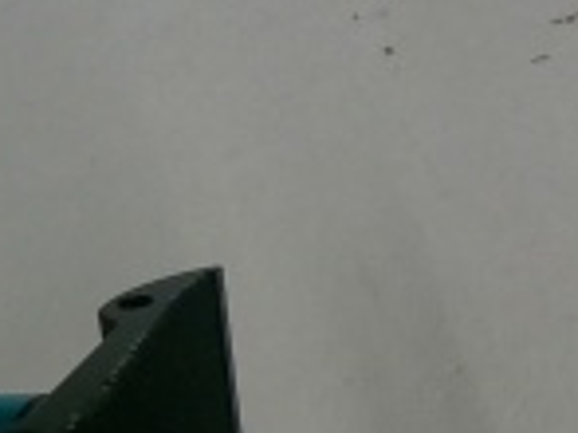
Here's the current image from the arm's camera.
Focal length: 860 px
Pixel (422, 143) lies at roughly 22.6cm from the camera.
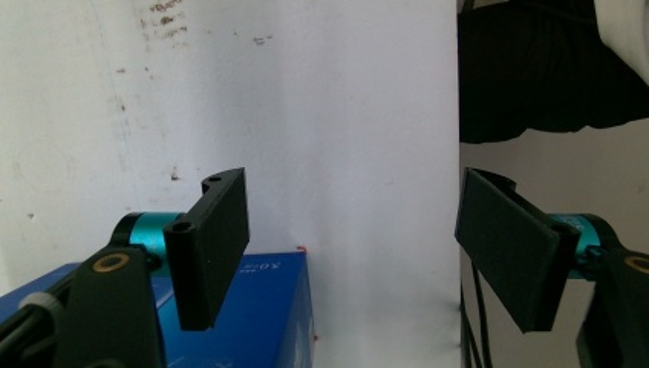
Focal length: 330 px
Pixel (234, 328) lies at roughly 21.2cm from the camera.
